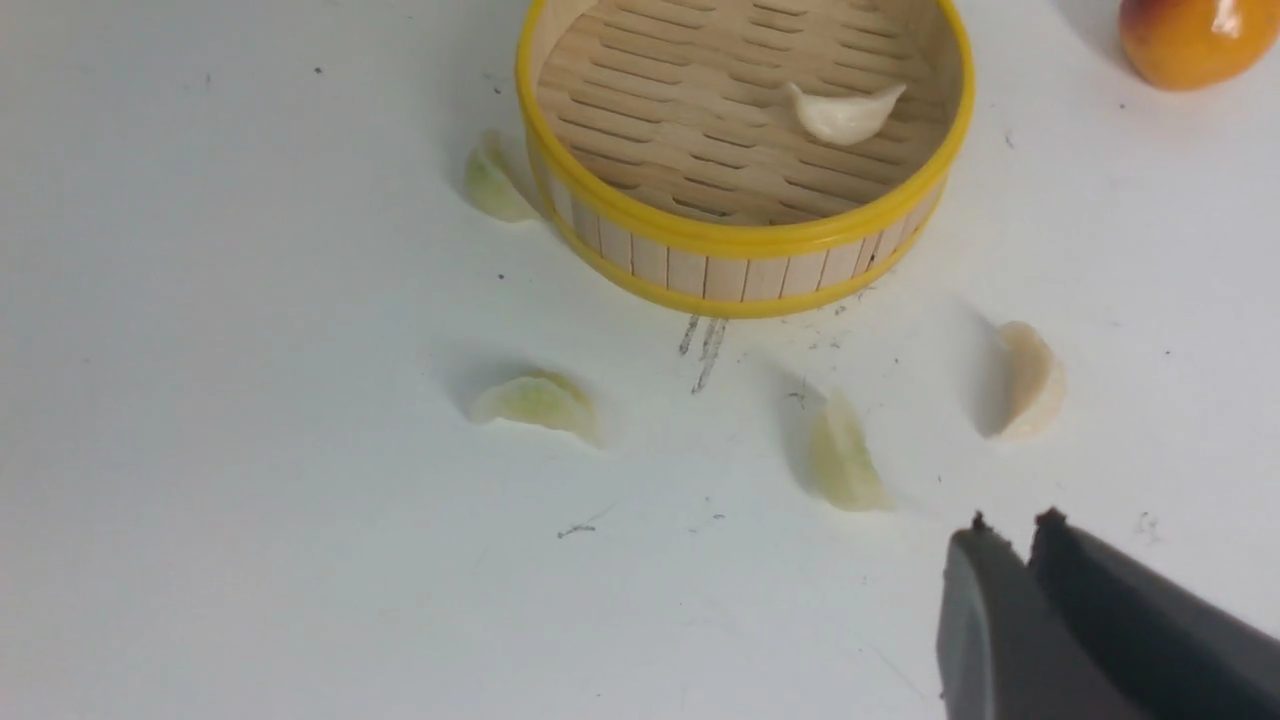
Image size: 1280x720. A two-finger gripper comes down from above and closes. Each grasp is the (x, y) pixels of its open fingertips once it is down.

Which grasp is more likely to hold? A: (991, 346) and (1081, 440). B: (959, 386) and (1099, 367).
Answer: B

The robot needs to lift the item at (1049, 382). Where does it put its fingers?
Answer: [[986, 373], [1084, 388]]

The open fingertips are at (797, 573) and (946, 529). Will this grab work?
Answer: No

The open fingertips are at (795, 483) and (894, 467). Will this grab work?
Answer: Yes

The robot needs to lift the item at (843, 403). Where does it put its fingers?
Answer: [[787, 470], [887, 450]]

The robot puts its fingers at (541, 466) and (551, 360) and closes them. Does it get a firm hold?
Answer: Yes

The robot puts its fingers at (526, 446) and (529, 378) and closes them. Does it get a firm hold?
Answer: Yes

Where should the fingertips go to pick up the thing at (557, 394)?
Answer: [[521, 368], [535, 461]]

